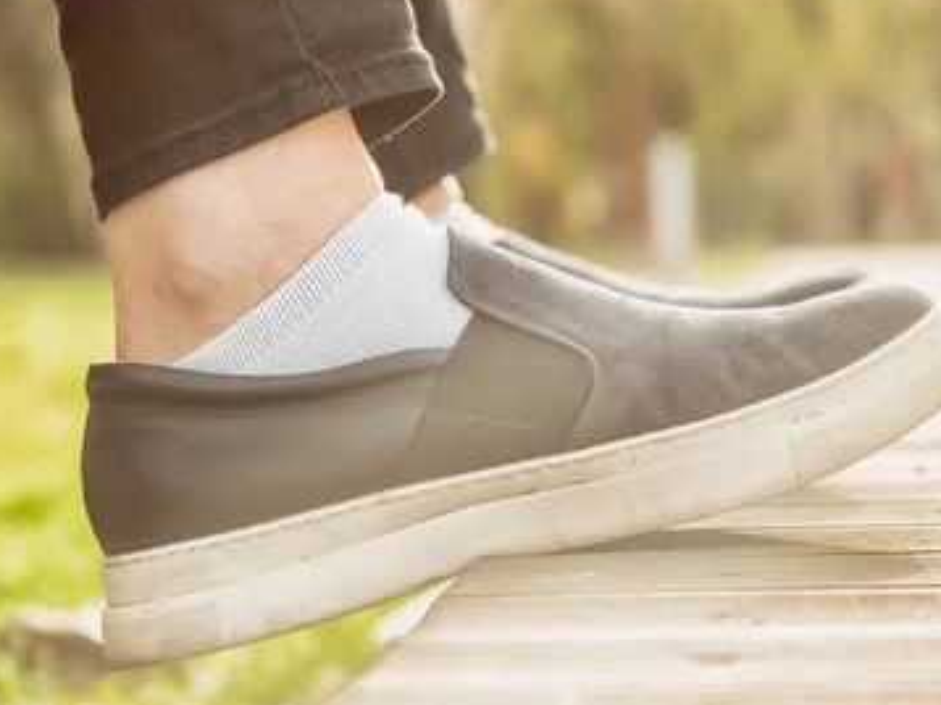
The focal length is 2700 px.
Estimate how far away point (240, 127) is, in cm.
82.0
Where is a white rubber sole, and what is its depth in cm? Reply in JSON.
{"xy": [521, 506], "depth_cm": 86.0}
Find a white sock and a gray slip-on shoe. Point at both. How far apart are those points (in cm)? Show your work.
White sock: at (348, 301), depth ~ 85.0 cm
Gray slip-on shoe: at (479, 448), depth ~ 85.1 cm
Gap across the image ~ 6.2 cm
Depth gap = 85.1 - 85.0 = 0.1 cm
Distance = sqrt(gap across the image**2 + depth gap**2) = sqrt(6.2**2 + 0.1**2) = 6.2 cm
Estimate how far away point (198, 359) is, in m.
0.84
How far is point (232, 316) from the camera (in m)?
0.84
